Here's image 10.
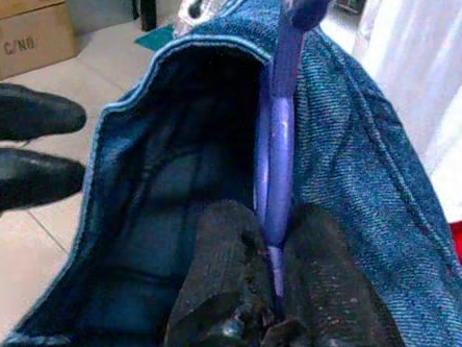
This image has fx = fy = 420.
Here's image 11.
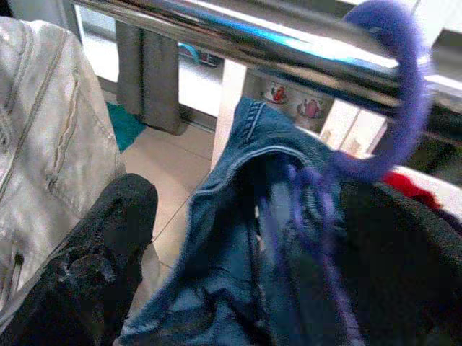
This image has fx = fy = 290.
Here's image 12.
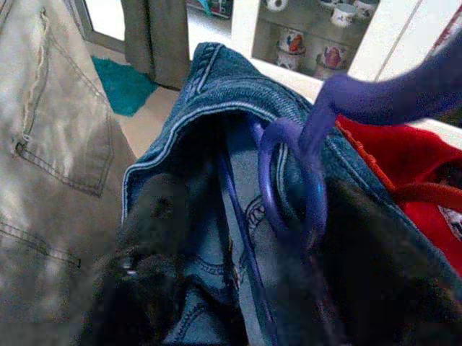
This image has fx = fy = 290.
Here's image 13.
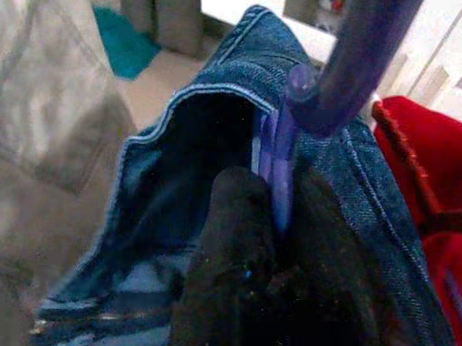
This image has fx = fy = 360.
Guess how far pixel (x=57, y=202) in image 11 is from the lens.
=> ~12.2 in
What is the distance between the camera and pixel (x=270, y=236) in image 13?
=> ~2.6 in
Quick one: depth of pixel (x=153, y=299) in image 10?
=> ~6.1 in
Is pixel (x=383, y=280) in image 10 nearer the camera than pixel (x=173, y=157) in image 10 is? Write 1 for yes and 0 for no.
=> 1
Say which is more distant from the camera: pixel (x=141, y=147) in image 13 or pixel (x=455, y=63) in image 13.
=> pixel (x=455, y=63) in image 13
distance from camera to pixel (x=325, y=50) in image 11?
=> ~3.4 in
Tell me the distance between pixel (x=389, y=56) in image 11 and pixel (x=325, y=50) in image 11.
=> ~0.7 in
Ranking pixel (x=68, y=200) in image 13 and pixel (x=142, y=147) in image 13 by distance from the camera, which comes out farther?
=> pixel (x=68, y=200) in image 13
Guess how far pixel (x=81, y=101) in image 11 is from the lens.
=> ~13.3 in
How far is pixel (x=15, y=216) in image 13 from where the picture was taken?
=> ~11.5 in
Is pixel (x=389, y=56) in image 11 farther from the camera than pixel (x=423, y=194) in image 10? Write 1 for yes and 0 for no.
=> 0
